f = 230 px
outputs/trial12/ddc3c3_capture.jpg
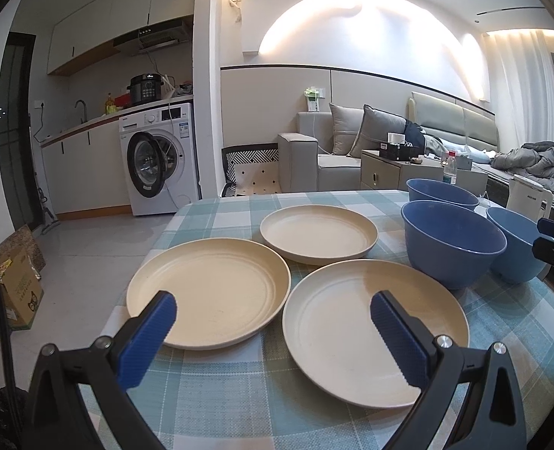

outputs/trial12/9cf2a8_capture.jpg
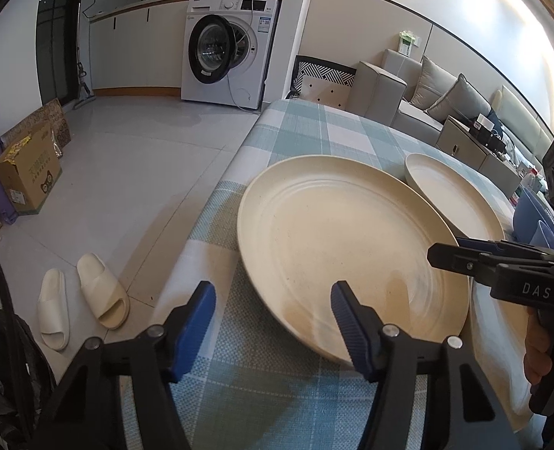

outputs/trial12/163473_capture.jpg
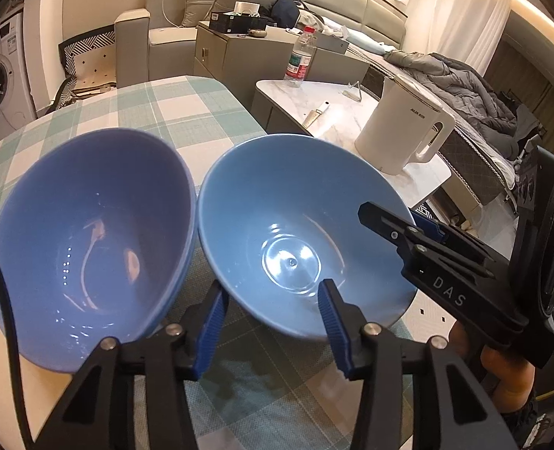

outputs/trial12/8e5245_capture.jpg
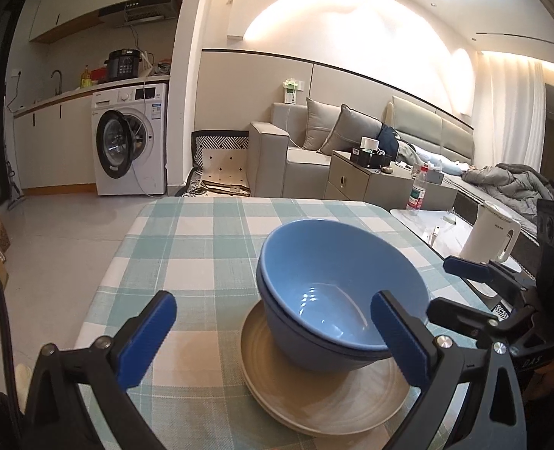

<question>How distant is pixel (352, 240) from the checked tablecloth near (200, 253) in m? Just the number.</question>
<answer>0.26</answer>
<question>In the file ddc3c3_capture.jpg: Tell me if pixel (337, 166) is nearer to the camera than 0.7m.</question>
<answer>no</answer>
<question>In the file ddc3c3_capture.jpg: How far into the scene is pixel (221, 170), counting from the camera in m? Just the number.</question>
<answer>2.00</answer>
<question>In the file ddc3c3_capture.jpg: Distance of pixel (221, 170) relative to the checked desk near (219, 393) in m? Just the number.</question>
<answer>2.00</answer>
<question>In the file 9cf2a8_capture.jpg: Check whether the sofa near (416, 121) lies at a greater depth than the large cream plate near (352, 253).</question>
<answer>yes</answer>
